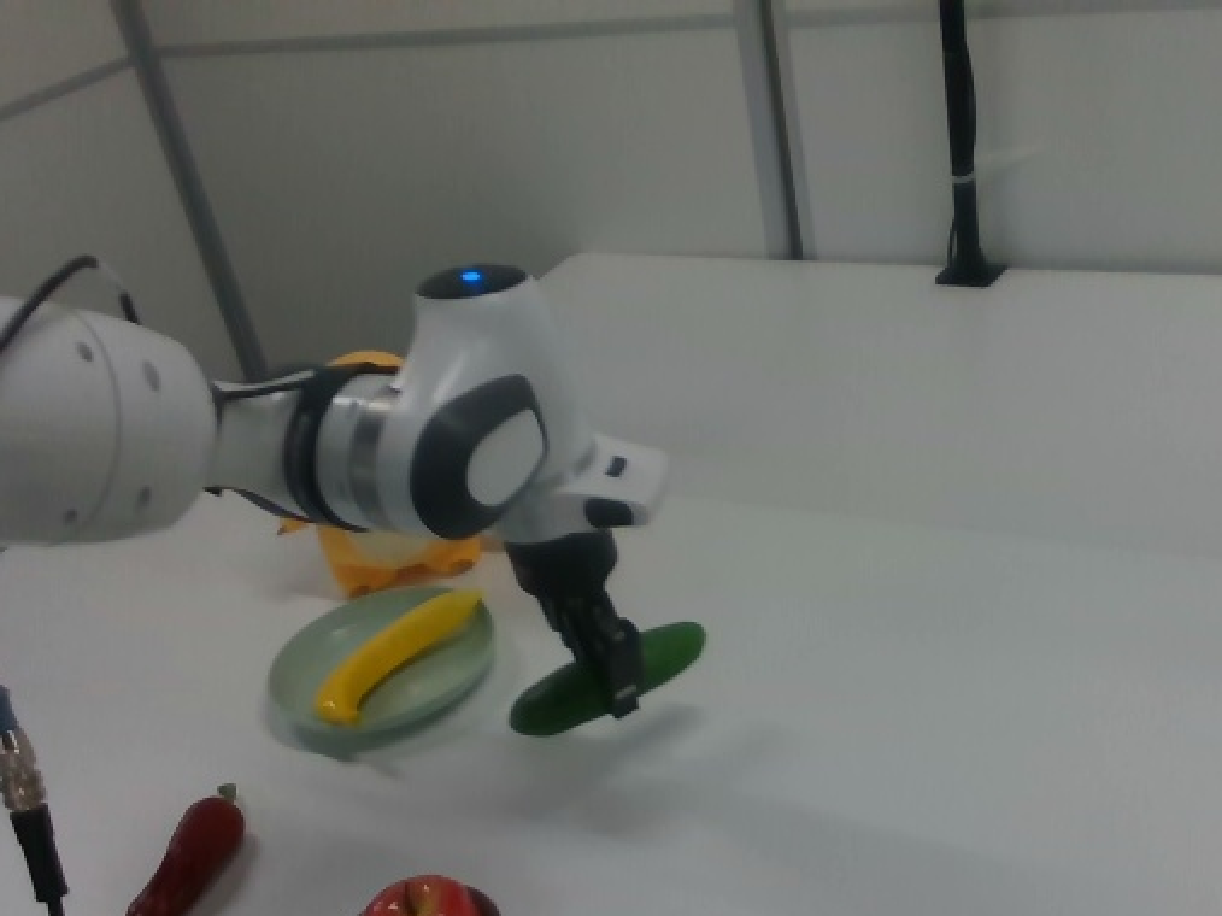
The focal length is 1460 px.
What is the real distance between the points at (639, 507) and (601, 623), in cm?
10.8
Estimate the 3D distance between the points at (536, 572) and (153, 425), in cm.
37.3
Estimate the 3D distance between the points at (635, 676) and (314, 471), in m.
0.284
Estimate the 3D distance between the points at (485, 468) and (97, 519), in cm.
25.3
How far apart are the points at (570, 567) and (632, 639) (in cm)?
6.7
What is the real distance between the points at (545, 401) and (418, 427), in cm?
10.5
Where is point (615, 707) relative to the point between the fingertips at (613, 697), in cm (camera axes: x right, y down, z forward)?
0.5, 0.4, -3.3
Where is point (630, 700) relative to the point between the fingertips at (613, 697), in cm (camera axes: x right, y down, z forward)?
1.6, -0.1, -3.8
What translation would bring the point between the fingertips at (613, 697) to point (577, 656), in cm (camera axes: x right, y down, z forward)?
-2.7, -3.2, -0.6
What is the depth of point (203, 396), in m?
0.681
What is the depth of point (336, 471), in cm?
85.9
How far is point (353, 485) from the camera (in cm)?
85.7
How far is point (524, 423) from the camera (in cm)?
88.2
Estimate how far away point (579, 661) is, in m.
1.112
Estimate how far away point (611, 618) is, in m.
1.020
